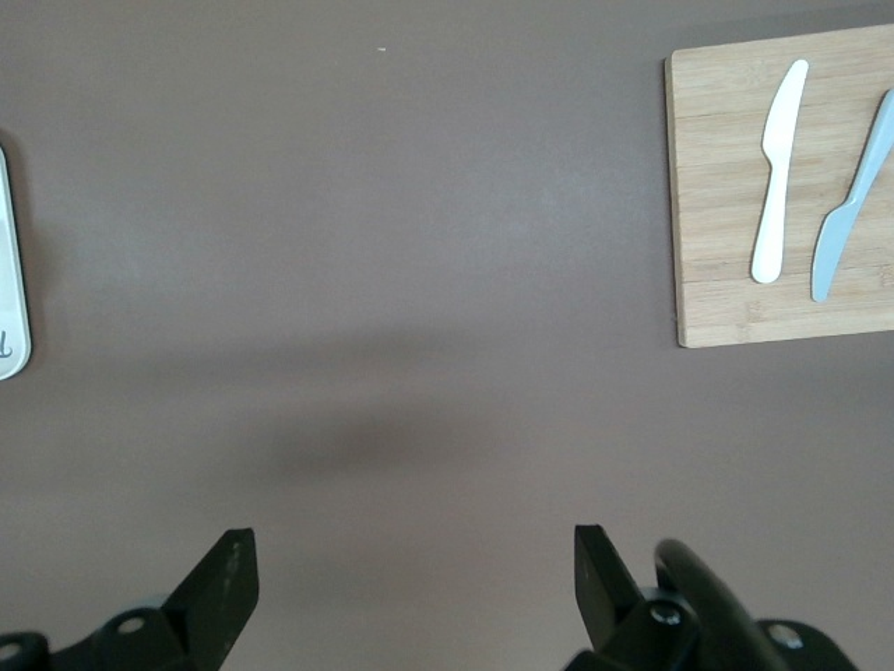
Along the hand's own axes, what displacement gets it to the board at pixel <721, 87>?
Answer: The fingertips will meet the board at pixel <721, 87> after a gripper-frame move of 227 millimetres to the right, 226 millimetres up and 284 millimetres forward.
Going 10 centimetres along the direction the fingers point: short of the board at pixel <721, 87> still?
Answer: Yes.
